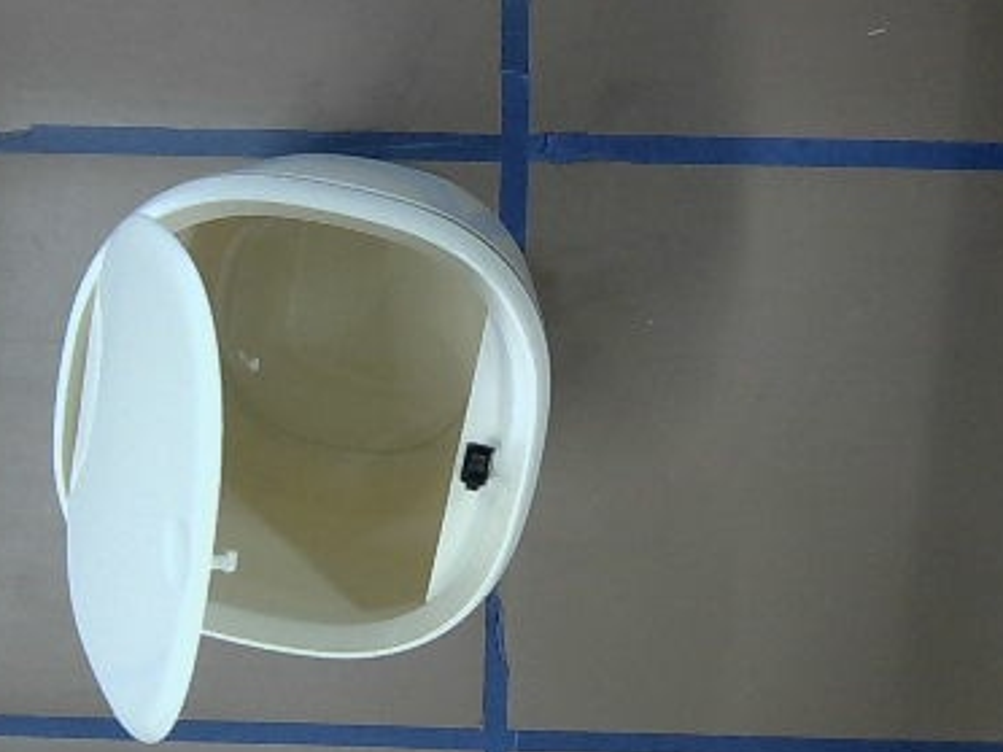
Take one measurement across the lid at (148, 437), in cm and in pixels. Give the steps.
Real size ≈ 11.2 cm
Edges: (120, 721), (169, 233)
Size in pixels = √((169 - 120)² + (721 - 233)²) = 490 px
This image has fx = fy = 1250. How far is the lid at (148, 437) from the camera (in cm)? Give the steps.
Depth = focal length × real size / size in pixels = 1250 × 11.2 / 490 = 28.6 cm
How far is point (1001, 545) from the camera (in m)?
0.486
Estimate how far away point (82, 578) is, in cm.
32.1
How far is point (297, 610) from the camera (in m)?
0.356
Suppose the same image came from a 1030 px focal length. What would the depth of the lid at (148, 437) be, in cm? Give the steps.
Depth = focal length × real size / size in pixels = 1030 × 11.2 / 490 = 23.5 cm
